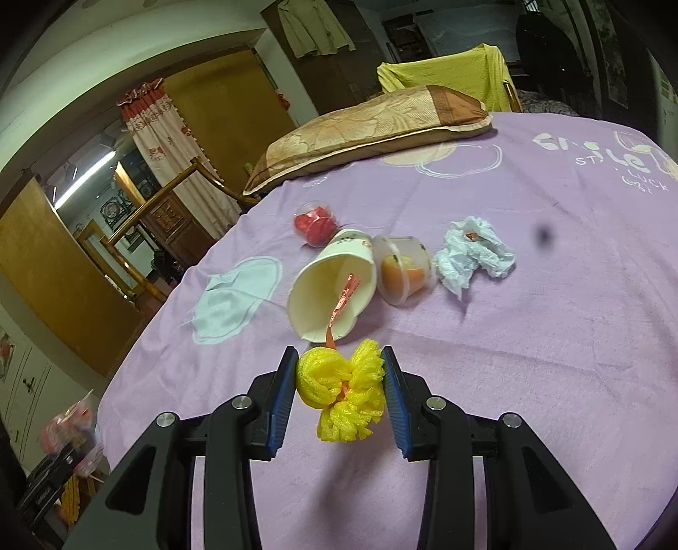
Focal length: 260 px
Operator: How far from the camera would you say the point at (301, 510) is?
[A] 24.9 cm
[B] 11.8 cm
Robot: [B] 11.8 cm
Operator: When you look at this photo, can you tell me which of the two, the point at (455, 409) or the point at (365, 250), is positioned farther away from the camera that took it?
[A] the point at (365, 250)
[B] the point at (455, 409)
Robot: [A] the point at (365, 250)
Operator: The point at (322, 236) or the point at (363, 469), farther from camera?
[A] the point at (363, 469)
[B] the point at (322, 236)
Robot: [B] the point at (322, 236)
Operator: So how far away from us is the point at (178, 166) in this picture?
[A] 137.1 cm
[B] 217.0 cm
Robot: [A] 137.1 cm
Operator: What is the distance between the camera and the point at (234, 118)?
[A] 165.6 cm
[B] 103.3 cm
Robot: [A] 165.6 cm
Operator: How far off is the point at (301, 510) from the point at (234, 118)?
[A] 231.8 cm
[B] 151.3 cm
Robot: [A] 231.8 cm
